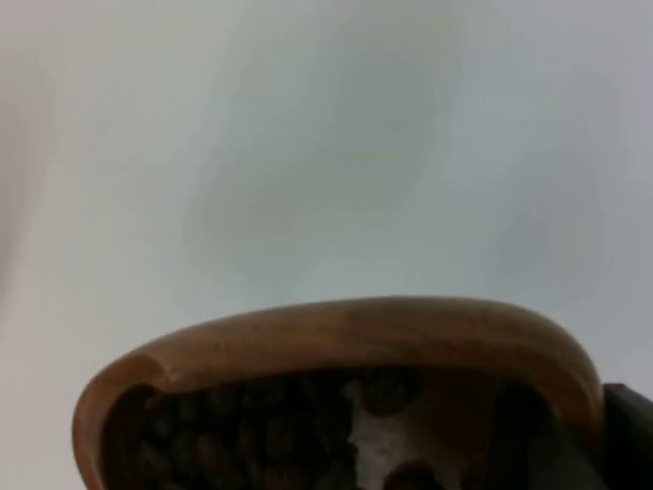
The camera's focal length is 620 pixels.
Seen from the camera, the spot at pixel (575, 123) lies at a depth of 293 mm.
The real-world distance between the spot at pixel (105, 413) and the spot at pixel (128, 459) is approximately 13 mm.
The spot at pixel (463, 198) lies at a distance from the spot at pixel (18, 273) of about 211 mm.
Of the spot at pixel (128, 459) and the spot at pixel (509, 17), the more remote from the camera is the spot at pixel (509, 17).
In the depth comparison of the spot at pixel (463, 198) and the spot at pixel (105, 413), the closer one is the spot at pixel (105, 413).
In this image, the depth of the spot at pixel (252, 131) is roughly 292 mm.
